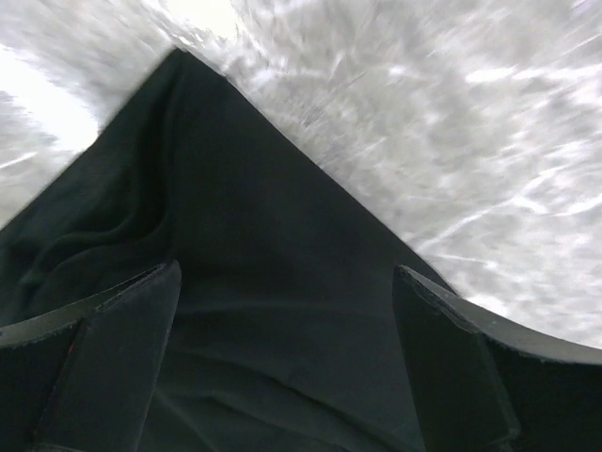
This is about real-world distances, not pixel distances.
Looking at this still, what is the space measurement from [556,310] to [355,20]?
0.257m

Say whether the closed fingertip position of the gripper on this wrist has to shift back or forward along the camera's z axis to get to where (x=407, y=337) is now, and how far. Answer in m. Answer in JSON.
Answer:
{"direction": "back", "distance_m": 0.022}

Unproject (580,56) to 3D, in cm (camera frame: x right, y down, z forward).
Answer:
(14.8, -9.0, 19.2)

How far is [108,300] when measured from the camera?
0.100m

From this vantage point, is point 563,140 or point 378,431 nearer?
point 563,140

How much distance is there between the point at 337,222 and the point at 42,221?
0.132 m

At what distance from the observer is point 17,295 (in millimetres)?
158

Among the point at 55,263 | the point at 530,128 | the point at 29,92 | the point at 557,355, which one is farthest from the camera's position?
the point at 530,128

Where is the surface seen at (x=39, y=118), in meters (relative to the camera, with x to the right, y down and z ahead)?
(-0.098, -0.042, 0.138)

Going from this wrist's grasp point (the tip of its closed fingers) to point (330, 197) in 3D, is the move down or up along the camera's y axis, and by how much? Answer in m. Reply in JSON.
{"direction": "up", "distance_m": 0.033}

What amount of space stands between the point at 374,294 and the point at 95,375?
15.8 cm

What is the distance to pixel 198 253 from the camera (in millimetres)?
172

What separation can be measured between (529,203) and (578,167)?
0.037 m

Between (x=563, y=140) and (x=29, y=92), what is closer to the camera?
(x=29, y=92)

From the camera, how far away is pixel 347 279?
0.672 ft

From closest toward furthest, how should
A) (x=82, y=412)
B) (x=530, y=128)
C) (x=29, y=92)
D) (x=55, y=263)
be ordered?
(x=82, y=412) → (x=29, y=92) → (x=55, y=263) → (x=530, y=128)

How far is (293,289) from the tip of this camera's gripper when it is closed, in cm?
5.0

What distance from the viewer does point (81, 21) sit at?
0.425 feet

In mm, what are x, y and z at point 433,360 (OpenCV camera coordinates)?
(37, 37, 102)

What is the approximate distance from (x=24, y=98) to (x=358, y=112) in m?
0.134

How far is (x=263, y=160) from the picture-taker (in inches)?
6.62

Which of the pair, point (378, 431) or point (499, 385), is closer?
point (499, 385)

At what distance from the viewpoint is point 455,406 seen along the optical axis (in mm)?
88

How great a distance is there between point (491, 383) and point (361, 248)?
0.130 metres

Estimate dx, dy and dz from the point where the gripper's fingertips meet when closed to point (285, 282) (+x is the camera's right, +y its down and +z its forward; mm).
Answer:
(-2, 10, 45)

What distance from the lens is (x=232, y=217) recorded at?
17.2cm

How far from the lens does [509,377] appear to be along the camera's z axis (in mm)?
65
